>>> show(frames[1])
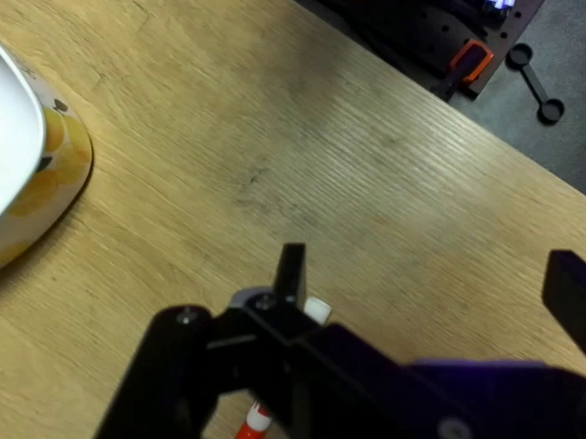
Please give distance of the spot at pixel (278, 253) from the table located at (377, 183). roughly 0.087m
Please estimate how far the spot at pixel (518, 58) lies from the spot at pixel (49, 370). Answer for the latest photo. roughly 0.478m
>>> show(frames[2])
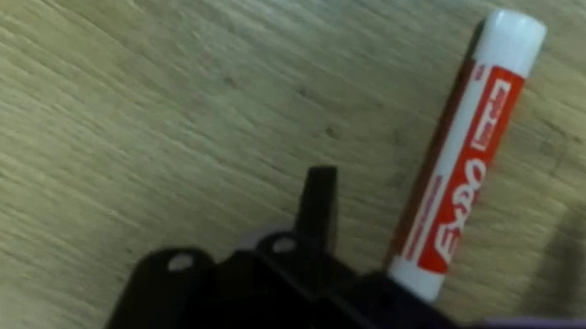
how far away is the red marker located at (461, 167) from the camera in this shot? roughly 0.171m
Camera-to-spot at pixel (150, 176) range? roughly 0.188m
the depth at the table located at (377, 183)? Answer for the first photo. roughly 0.318m
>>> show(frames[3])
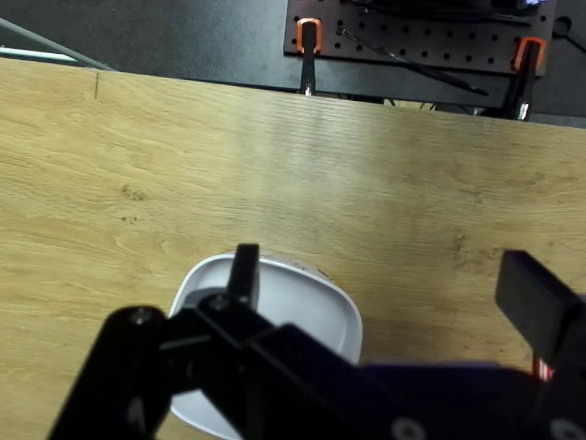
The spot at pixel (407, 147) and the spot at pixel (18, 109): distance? roughly 0.391m
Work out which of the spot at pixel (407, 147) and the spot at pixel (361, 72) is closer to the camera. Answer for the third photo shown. the spot at pixel (407, 147)
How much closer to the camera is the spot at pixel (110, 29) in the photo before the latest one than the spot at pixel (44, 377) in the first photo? 0.151m
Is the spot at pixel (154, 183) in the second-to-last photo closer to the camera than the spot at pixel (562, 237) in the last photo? yes
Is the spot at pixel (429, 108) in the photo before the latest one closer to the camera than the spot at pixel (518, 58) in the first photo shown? yes
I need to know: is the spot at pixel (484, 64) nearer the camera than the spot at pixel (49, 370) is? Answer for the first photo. no
